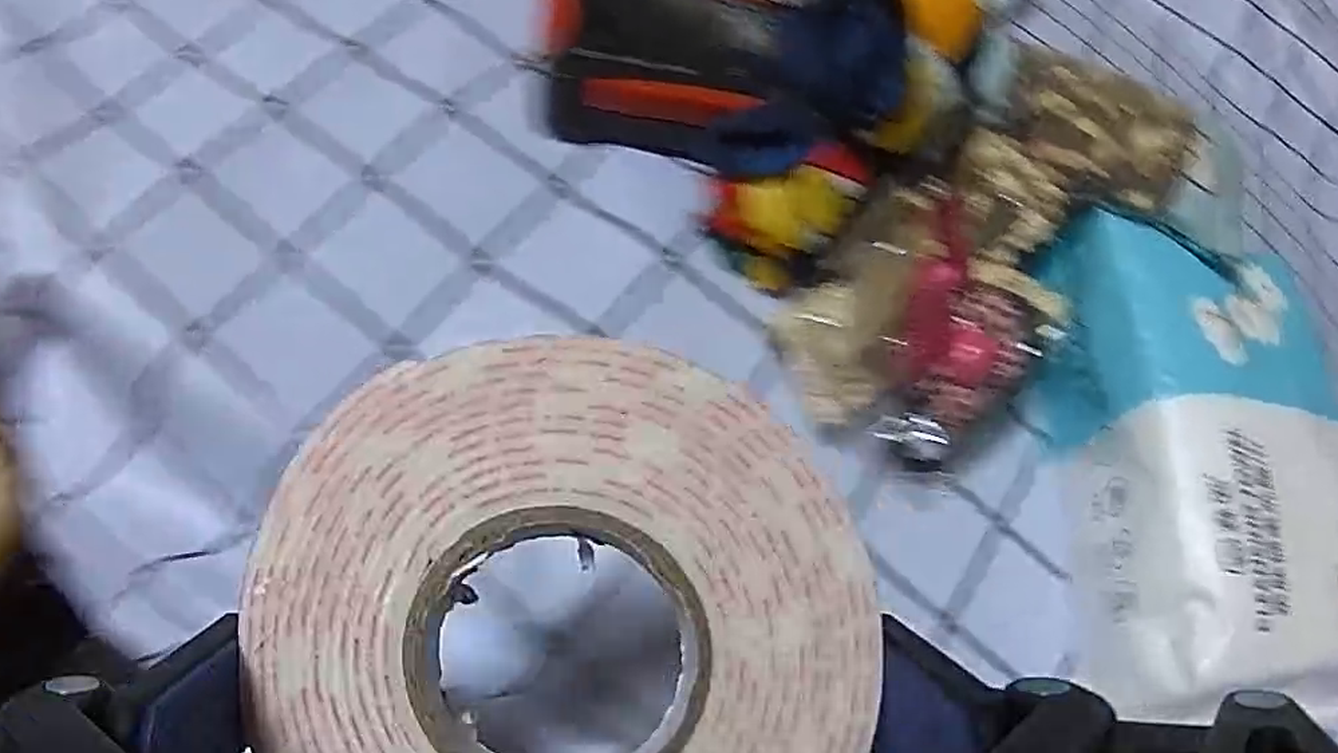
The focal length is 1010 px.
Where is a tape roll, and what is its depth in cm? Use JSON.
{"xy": [477, 450], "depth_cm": 12.8}
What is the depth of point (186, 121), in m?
0.28
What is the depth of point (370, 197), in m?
0.27
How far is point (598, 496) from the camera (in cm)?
12.7
